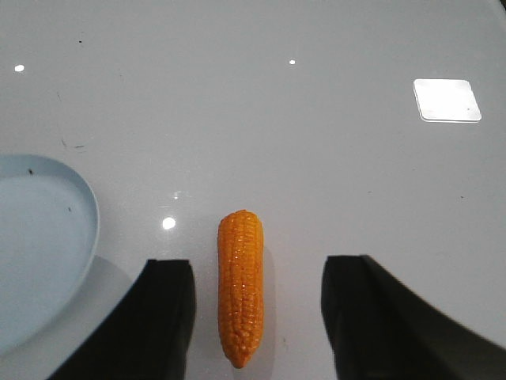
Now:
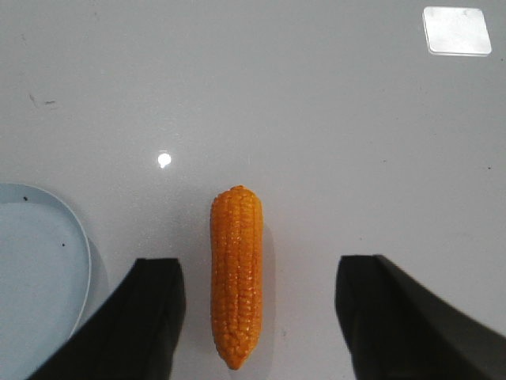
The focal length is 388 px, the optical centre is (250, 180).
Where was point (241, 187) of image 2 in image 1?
[245, 210]
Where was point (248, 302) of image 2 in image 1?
[251, 305]
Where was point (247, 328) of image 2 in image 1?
[250, 328]
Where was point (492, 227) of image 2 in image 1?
[468, 246]
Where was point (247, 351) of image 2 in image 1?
[250, 349]
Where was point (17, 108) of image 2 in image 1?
[51, 150]
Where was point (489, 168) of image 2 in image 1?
[462, 196]
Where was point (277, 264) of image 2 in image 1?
[276, 279]
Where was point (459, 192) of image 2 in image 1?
[437, 217]
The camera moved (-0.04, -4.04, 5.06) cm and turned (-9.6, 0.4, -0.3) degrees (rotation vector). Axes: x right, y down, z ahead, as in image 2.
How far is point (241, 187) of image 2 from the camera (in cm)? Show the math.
Same point in image 1: (245, 210)
Lens distortion: small
Without the rotation = (245, 210) rotated by (9.6, -0.4, 0.3) degrees = (242, 145)
Shift in y = 145 - 187 = -42 px
Pixels from centre = 145 - 180 = -35 px
Depth = (focal length * move down - pixels from centre * move ahead) / shift = (388 * (-4.04) - (-35) * 5.06) / (-42) = (-1567.52 - (-177.1)) / (-42) = -1390.42 / (-42) = 33.1 cm
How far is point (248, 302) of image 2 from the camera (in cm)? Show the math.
Same point in image 1: (251, 305)
Lens distortion: small
Without the rotation = (251, 305) rotated by (9.6, -0.4, 0.3) degrees = (248, 236)
Shift in y = 236 - 302 = -66 px
Pixels from centre = 236 - 180 = 56 px
Depth = (focal length * move down - pixels from centre * move ahead) / shift = (388 * (-4.04) - 56 * 5.06) / (-66) = (-1567.52 - 283.36) / (-66) = -1850.88 / (-66) = 28.0 cm
